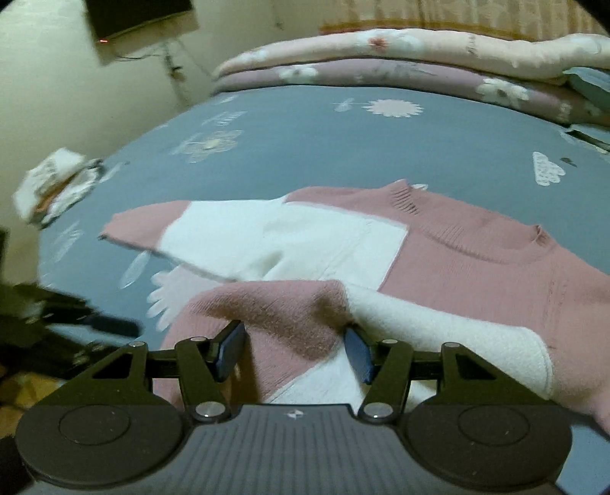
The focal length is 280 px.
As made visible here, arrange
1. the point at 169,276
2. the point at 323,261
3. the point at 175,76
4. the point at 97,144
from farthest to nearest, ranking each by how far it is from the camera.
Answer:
the point at 175,76 > the point at 97,144 > the point at 169,276 > the point at 323,261

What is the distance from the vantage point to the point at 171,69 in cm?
147.8

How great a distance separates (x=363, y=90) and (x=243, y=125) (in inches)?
15.41

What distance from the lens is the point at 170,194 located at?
50.9 cm

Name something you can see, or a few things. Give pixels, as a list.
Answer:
- cream wall [57,95]
- dark box [137,15]

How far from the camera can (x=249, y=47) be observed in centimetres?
183.4

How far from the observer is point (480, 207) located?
0.292 m

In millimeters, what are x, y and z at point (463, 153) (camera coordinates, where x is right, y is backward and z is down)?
(282, -389, -181)

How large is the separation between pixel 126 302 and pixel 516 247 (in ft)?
1.555

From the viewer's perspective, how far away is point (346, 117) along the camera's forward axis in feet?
1.911

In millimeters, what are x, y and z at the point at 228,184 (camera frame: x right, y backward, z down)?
(-115, -472, -136)

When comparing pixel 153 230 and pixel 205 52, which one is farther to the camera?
pixel 205 52

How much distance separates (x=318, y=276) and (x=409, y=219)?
12.7 cm

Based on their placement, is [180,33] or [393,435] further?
[180,33]

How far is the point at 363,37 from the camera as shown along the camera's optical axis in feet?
2.363

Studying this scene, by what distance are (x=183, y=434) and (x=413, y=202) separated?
12.88 inches

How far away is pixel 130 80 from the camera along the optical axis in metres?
1.310

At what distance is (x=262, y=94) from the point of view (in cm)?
96.7
